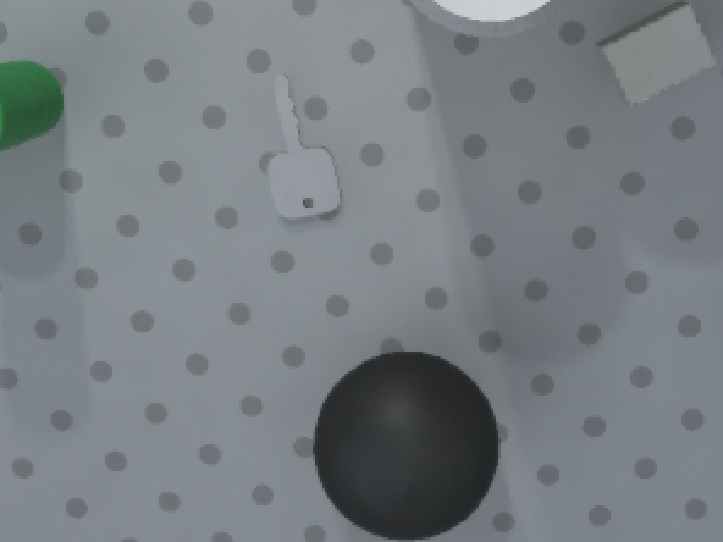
Prompt: From where this photo was taken, how far away is the block near <655, 52> in inches? A rough figure will do. Answer in JSON.
Response: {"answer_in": 15}

Prompt: Give me the direct distance from the key near <301, 167> to the surface at <416, 262>. [inches] A rough figure will do. Answer in JSON.
Response: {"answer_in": 2}

Prompt: What's the camera's distance to the key near <301, 167> in inches? A rough figure will do. Answer in JSON.
Response: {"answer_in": 16}

Prompt: Estimate the distance from the camera to the ball near <406, 445>. [inches] A rough figure will do. Answer in JSON.
Response: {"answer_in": 14}

Prompt: What depth does the camera see the surface at <492, 467> at in inches? A rough figure will do. Answer in JSON.
Response: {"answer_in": 15}

Prompt: what depth is the surface at <416, 262> at
[inches] A rough figure will do. Answer in JSON.
Response: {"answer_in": 16}

Prompt: How far from the camera would you say the surface at <470, 169> is in inches? A rough figure will do. Answer in JSON.
Response: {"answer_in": 16}

Prompt: Camera distance of the surface at <445, 416> in inches? A rough figure will do. Answer in JSON.
Response: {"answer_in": 15}

